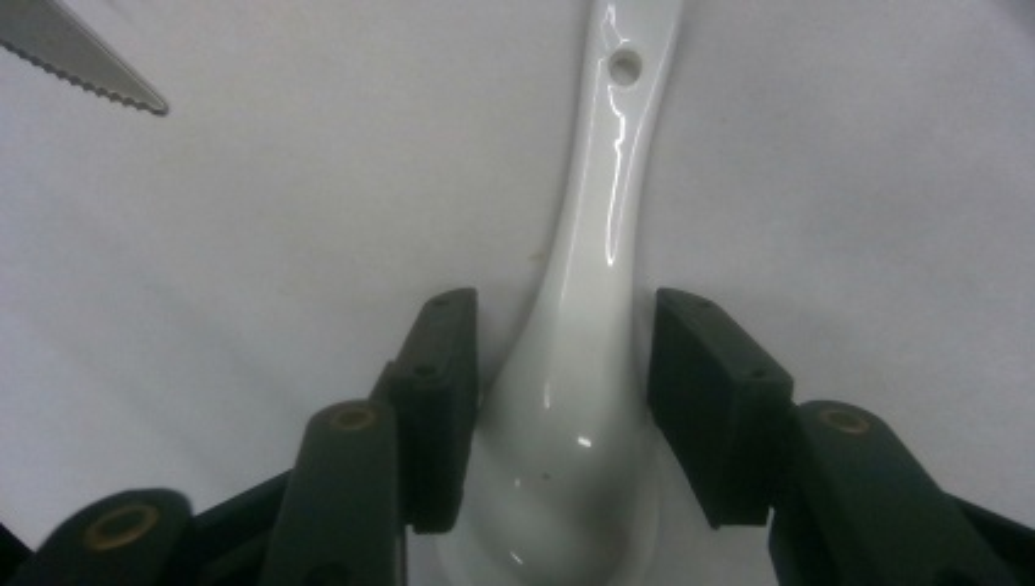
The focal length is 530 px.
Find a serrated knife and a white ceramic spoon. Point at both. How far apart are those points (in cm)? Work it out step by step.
Serrated knife: pixel (45, 32), depth ≈ 11.0 cm
White ceramic spoon: pixel (557, 513), depth ≈ 8.7 cm
Gap in the image plane ≈ 13.9 cm
Depth gap = 11.0 - 8.7 = 2.3 cm
Total distance = √(gap in the image plane² + depth gap²) = √(13.9² + 2.3²) = 14.1 cm
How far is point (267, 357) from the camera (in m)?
0.113
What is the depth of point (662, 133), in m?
0.108
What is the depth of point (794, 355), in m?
0.109
